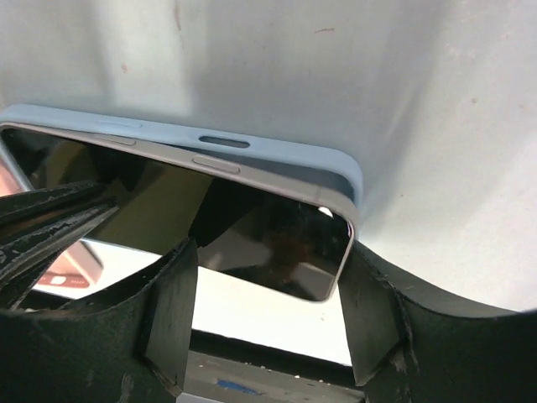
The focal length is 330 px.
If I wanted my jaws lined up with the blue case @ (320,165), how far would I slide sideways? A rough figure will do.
2 cm to the right
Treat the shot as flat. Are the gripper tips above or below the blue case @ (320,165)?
Below
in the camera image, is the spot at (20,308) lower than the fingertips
Yes
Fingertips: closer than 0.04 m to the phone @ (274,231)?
Yes
